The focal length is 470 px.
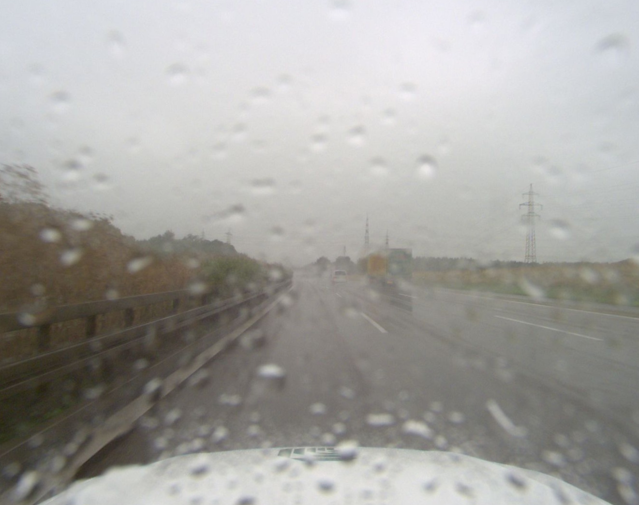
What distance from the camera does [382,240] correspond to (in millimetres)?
45840

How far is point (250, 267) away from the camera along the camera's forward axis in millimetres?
18533

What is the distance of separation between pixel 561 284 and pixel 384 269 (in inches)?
651

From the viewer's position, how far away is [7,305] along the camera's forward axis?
15.3ft

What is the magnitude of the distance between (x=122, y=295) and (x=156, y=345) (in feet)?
4.12

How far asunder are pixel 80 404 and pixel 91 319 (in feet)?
6.17

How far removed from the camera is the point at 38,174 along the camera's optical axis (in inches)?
209

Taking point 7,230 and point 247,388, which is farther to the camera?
point 247,388

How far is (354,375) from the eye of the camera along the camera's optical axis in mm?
6762

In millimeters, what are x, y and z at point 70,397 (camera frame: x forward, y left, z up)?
(4936, 2687, -1547)

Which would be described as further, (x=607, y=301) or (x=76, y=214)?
(x=607, y=301)

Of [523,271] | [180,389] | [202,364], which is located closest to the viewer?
[180,389]

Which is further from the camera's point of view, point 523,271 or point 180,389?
point 523,271

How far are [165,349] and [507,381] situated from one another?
551cm

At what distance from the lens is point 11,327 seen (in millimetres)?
4135

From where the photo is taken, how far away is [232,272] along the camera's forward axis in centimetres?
1464

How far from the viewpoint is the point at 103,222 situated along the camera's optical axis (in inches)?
286

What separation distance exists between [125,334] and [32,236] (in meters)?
2.12

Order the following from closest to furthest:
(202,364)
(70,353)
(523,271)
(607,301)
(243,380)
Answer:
1. (70,353)
2. (243,380)
3. (202,364)
4. (607,301)
5. (523,271)

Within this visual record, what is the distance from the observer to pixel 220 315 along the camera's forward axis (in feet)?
44.0

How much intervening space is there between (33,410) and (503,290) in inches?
1356

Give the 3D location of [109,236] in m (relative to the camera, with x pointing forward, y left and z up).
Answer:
(7.35, 3.33, 0.24)

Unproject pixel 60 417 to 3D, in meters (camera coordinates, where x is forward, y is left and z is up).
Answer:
(4.47, 2.53, -1.59)
